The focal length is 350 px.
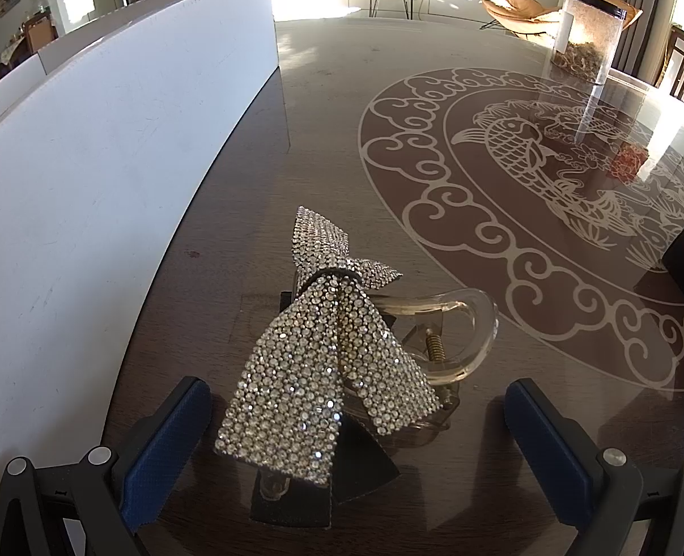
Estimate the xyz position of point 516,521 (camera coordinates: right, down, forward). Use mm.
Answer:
(59, 83, 87)

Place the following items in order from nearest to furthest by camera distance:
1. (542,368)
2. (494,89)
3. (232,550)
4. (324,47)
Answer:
(232,550) → (542,368) → (494,89) → (324,47)

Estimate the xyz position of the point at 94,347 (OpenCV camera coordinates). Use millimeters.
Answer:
(-94, 26, 106)

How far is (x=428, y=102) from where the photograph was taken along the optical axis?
0.240m

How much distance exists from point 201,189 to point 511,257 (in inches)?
6.74

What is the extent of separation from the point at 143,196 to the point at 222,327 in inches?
2.69

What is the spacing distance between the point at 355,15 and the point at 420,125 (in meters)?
2.675

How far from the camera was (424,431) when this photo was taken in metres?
0.109

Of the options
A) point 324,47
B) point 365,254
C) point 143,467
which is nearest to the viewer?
point 143,467

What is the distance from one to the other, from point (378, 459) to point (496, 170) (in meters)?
0.174

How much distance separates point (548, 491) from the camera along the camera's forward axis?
6.8 centimetres

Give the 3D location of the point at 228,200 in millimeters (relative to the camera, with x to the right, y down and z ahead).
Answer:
(-62, -42, 180)

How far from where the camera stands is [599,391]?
0.110m

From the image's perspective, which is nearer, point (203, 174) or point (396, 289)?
point (396, 289)

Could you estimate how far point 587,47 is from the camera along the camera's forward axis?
0.284m

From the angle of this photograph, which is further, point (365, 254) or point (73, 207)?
point (365, 254)

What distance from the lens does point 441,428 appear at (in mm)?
109

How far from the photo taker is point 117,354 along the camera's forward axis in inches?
4.75

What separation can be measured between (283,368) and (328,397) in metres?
0.011

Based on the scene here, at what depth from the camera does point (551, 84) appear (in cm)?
28.7

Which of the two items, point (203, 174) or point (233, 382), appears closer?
point (233, 382)

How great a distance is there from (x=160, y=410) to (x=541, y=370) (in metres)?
0.136

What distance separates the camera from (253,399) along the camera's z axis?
0.214 ft
